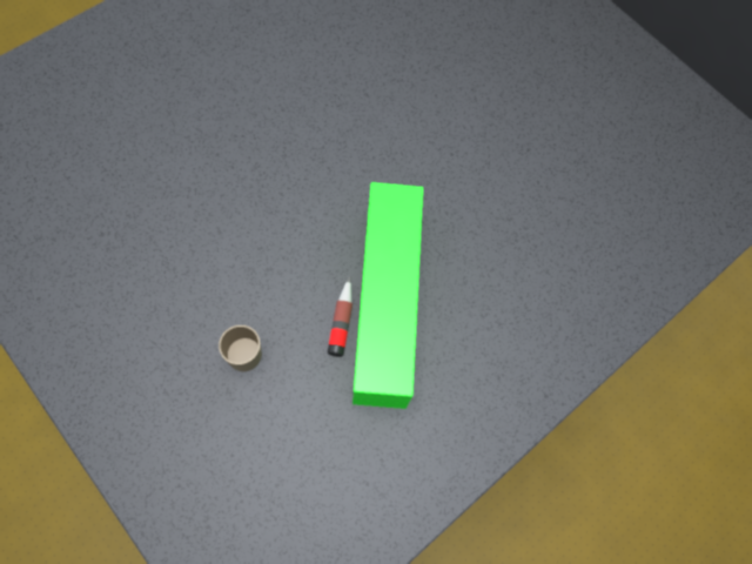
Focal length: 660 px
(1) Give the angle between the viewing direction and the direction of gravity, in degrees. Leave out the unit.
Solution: 22
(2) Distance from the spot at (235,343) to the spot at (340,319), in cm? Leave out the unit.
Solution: 11.4
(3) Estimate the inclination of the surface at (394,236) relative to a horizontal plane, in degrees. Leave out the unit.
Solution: 0
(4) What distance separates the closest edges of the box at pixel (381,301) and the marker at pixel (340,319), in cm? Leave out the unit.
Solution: 0.8
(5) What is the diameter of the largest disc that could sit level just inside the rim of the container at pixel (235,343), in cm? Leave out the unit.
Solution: 3.8
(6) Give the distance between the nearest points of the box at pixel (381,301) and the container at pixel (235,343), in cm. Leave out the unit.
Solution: 9.7
